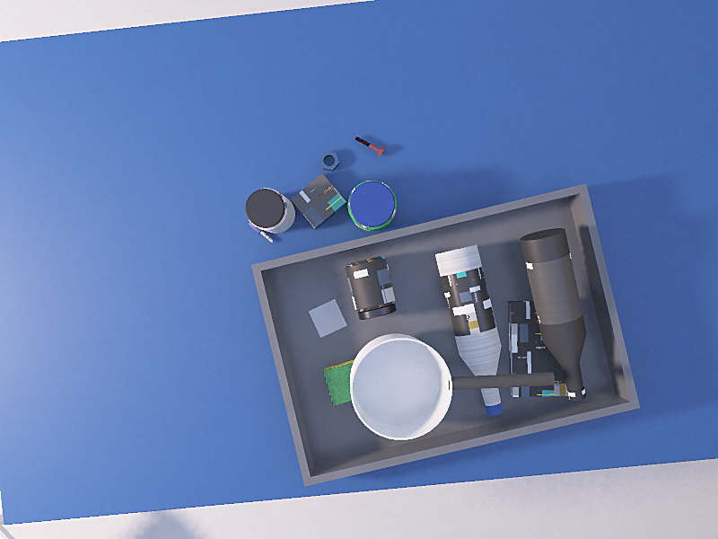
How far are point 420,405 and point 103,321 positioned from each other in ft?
2.00

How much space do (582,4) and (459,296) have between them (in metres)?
0.59

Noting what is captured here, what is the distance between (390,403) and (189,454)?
0.39 meters

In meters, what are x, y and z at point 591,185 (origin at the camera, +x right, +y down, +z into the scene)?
(0.429, -0.155, 1.239)

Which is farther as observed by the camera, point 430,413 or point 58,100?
point 58,100

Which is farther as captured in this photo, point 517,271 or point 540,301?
point 517,271

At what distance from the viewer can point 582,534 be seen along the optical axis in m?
2.11

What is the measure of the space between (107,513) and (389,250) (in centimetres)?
72.4

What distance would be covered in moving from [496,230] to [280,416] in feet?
1.74

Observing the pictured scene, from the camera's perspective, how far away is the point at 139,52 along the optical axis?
1.26 meters

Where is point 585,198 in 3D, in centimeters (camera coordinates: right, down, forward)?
(39.3, -12.2, 116.5)

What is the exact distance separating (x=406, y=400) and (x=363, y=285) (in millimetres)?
224

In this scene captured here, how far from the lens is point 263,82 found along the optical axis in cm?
125.1

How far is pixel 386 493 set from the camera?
212.6 cm

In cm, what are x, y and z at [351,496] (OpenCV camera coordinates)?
(-2.4, 71.8, 212.9)

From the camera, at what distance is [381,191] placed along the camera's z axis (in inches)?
45.09

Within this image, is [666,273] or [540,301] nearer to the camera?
[540,301]

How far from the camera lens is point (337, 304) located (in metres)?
1.25

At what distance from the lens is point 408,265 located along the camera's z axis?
1.25 metres

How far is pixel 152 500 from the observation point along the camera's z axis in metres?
1.26

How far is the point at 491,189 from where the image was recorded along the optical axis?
1.24 meters
